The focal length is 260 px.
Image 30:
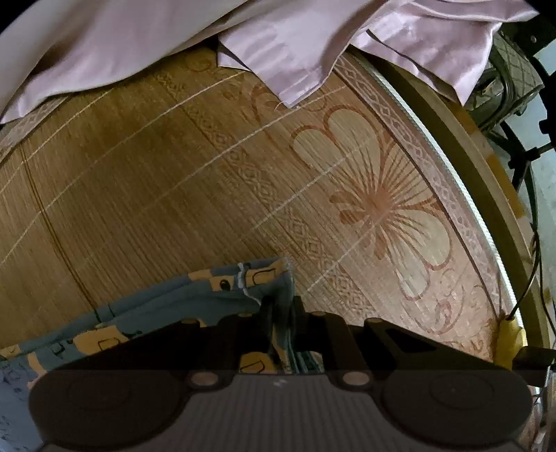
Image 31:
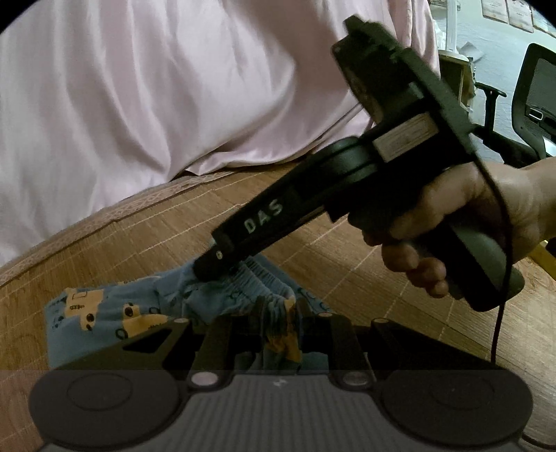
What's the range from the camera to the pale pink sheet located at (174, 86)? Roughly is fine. Approximately 32 centimeters
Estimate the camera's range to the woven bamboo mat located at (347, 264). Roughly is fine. Approximately 28 centimeters
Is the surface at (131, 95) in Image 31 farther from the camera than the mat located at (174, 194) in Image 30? Yes
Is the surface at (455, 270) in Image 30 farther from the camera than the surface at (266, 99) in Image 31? No
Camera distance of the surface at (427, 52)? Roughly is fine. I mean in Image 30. Approximately 20 centimeters
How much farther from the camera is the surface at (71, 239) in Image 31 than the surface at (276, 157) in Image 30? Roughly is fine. 7 centimeters
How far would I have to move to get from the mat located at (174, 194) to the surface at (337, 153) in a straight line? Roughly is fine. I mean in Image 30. Approximately 14 centimeters
